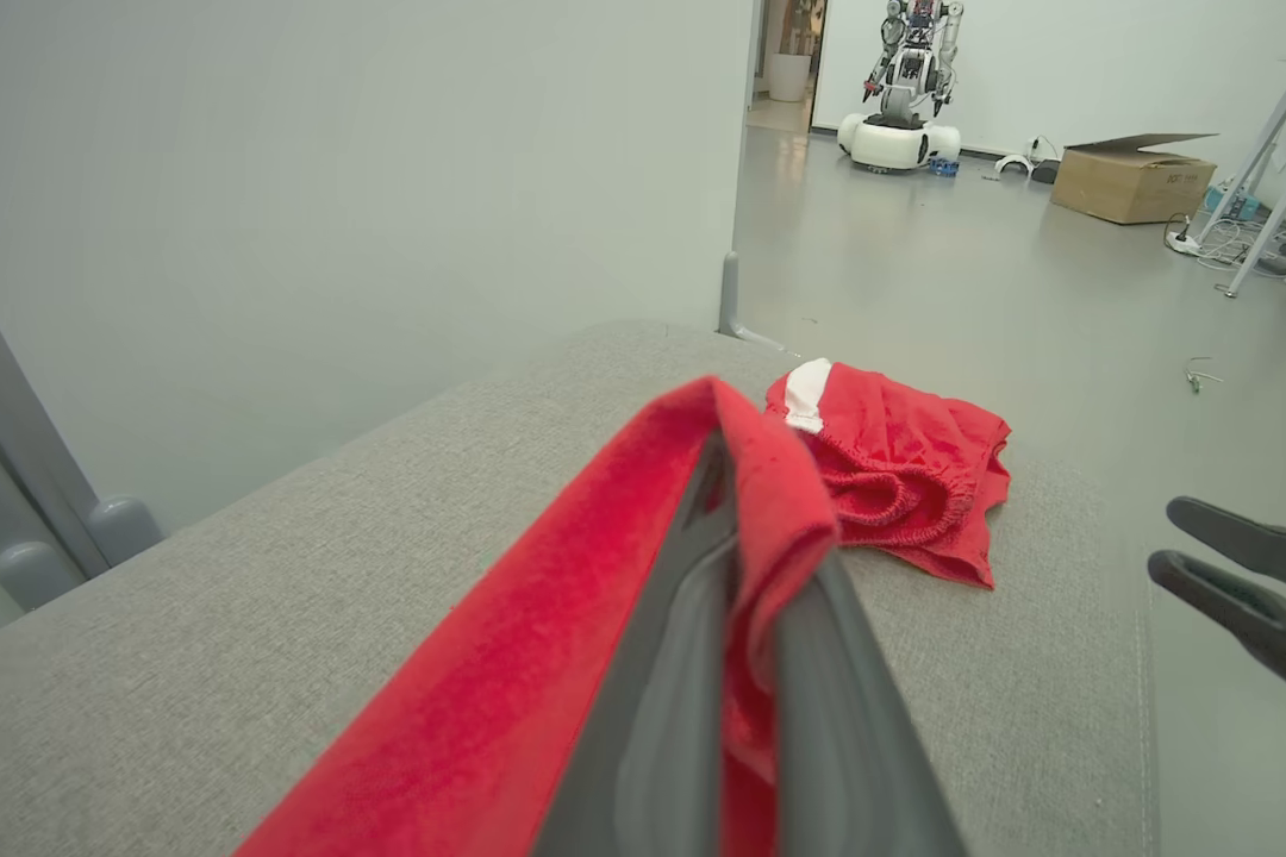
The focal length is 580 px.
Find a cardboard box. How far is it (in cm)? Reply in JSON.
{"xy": [1131, 177], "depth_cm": 378.0}
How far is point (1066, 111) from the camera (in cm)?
394.4
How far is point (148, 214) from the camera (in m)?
0.444
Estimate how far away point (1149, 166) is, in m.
3.734
